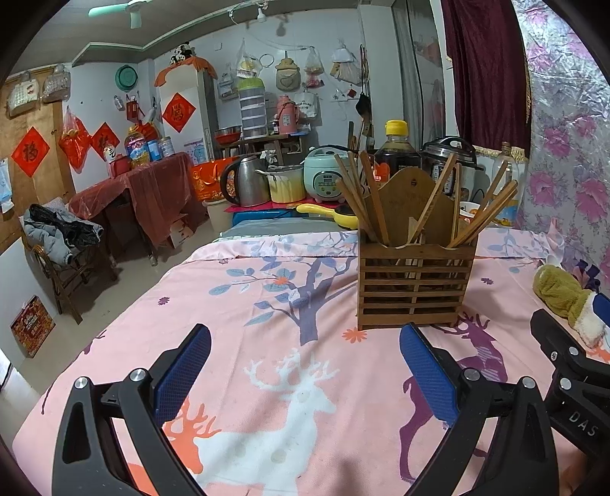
Q1. Pick the farther one: the slatted wooden utensil holder at (415, 286) or the spot at pixel (331, 83).
A1. spot at pixel (331, 83)

Q2. Estimate the true distance between the spot at pixel (182, 116) and the pink deer-print cloth at (267, 305). [cm] Roughly is fine.
A2. 240

Q3. Tell me which of the spot at pixel (425, 126) and the pink deer-print cloth at (267, 305) is more distant from the lens.
A3. spot at pixel (425, 126)

Q4. What depth does the camera see the spot at pixel (403, 79) at? [cm] Roughly is fine.
A4. 155

Q5. What is the depth value of the spot at pixel (182, 116)? [cm] Roughly is fine.
A5. 179

Q6. is the spot at pixel (356, 221) nearer to camera compared to the spot at pixel (154, 349)
Return a boolean.
A6. False

